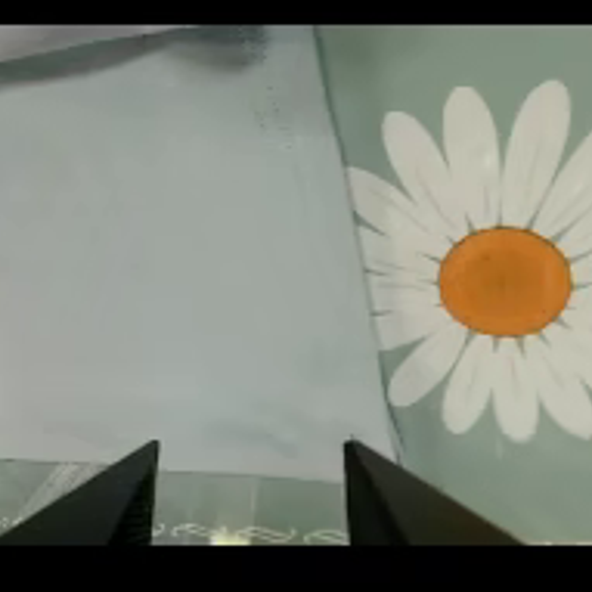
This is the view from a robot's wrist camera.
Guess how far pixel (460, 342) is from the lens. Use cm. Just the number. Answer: 23.8
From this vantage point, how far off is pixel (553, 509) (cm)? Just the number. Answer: 26.5
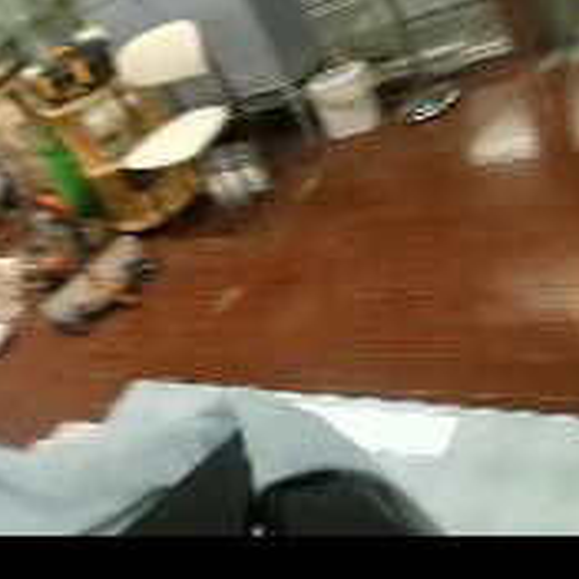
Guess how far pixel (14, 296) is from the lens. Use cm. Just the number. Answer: 198.1
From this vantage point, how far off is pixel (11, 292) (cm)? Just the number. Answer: 197.8
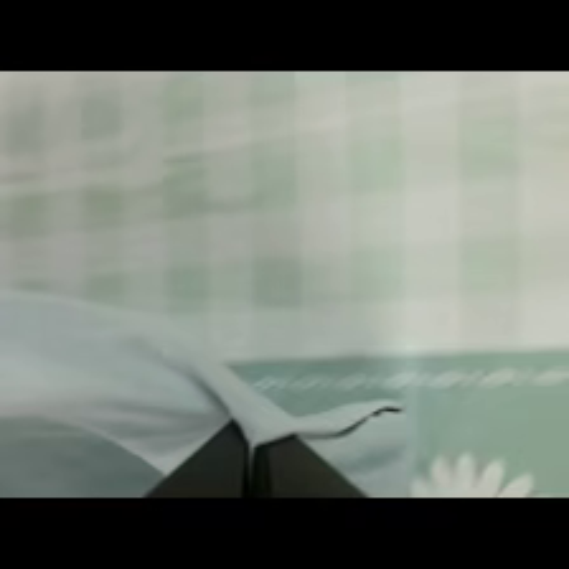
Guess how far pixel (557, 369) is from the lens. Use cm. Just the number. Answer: 40.4
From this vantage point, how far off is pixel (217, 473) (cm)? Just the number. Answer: 14.3
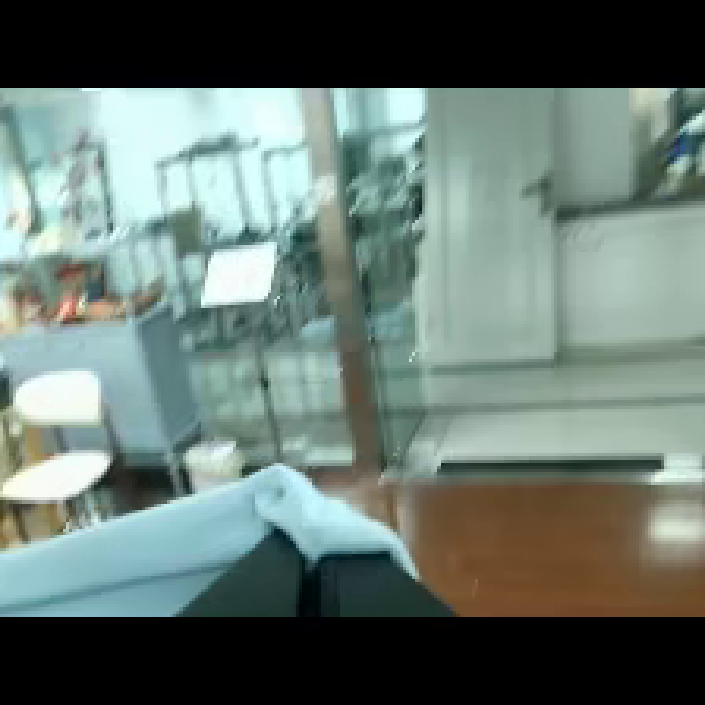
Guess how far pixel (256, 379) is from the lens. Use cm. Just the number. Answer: 363.1
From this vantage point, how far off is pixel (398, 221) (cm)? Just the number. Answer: 355.4
